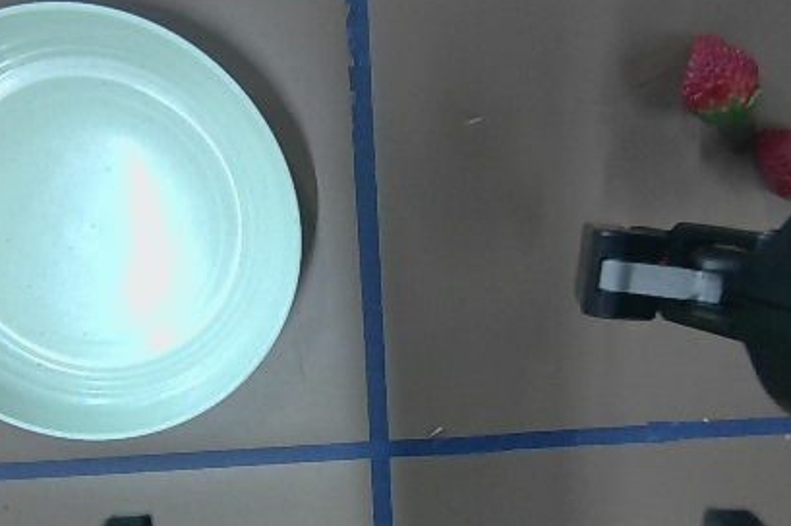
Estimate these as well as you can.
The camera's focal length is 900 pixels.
### Which of the strawberry at (x=722, y=91) or the plate at (x=72, y=196) would be the wrong answer to 'which is smaller in real life?'
The plate

### Which border of the frame, left or right, lies furthest from the strawberry at (x=722, y=91)?
Left

